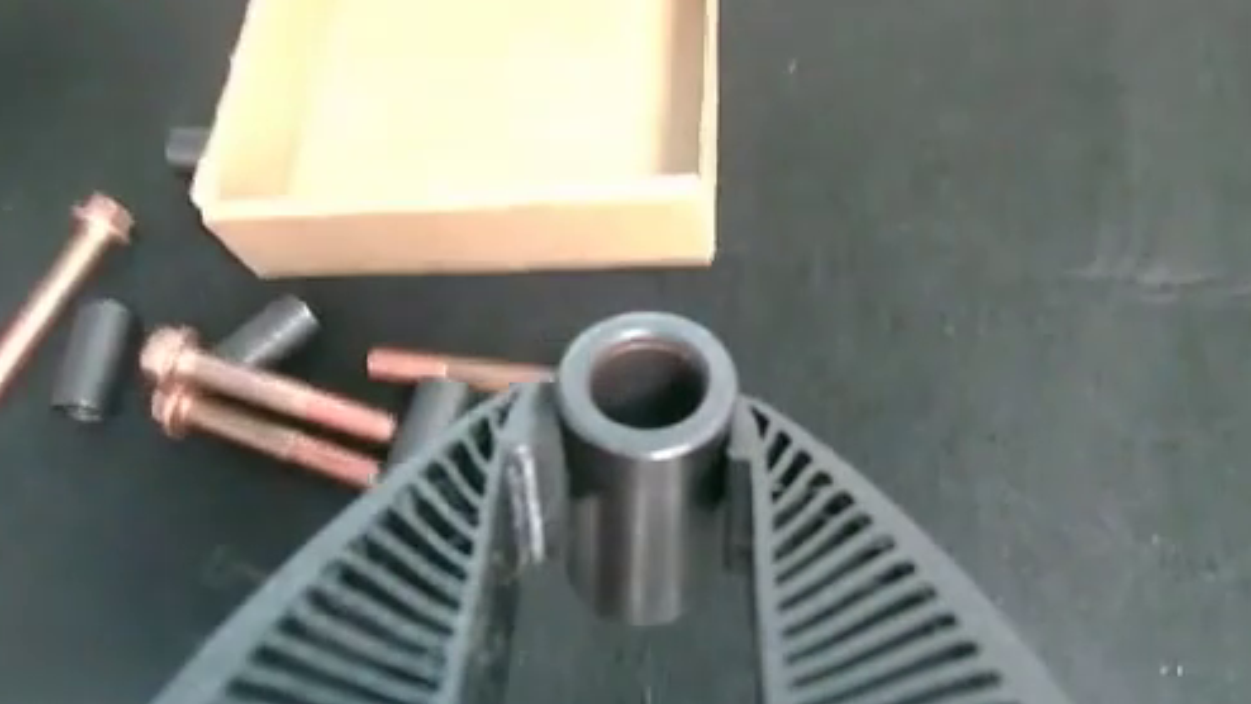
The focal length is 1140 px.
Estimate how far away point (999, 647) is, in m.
0.09
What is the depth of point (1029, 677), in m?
0.09
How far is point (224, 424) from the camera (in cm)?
33.4
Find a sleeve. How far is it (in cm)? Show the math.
Location: (641, 492)
Endpoints: (571, 469), (722, 469)
Size in the image = 722 - 571 = 151 px
Actual size ~ 1.7 cm
Distance from the camera = focal length * actual size / size in the image = 1140 * 1.7 / 151 = 12.8 cm
